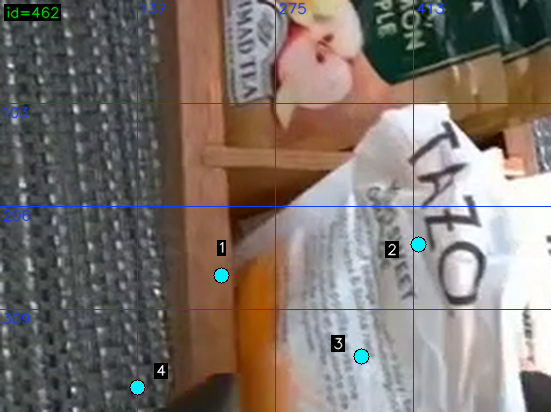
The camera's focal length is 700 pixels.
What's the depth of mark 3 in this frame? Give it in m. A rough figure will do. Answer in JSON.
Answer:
{"estimate_m": 0.12}
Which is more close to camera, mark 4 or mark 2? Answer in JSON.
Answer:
{"estimate": "mark 2"}
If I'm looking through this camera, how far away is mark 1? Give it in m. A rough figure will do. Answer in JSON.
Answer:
{"estimate_m": 0.14}
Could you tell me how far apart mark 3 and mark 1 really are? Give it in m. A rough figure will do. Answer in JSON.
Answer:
{"estimate_m": 0.03}
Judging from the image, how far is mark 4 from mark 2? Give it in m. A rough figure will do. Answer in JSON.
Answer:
{"estimate_m": 0.09}
